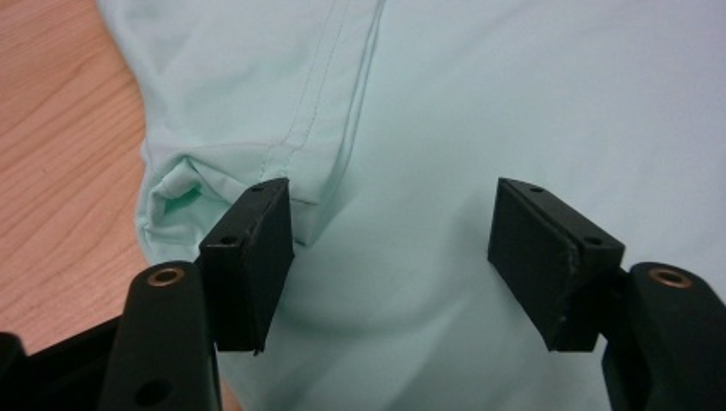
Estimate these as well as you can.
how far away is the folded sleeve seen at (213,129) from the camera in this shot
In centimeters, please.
approx. 12.1 centimeters
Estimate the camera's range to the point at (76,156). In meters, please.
approx. 0.123 meters
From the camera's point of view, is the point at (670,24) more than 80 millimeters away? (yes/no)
yes
